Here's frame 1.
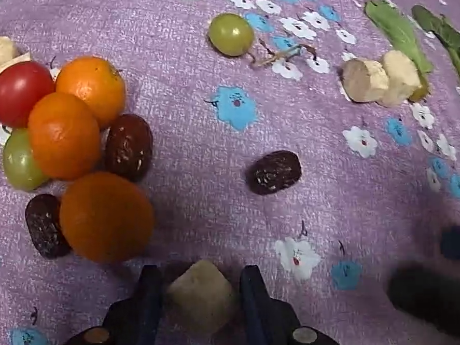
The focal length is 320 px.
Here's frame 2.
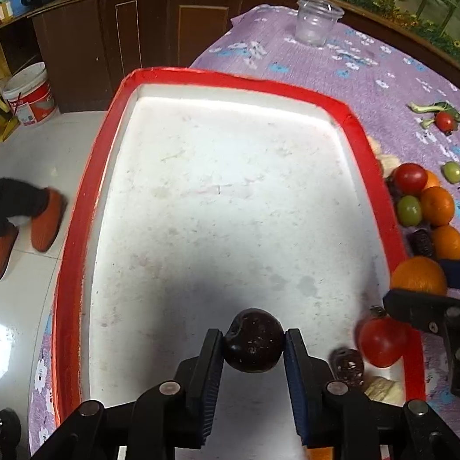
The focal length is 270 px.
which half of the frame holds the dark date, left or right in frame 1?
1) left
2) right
1
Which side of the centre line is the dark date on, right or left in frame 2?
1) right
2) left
1
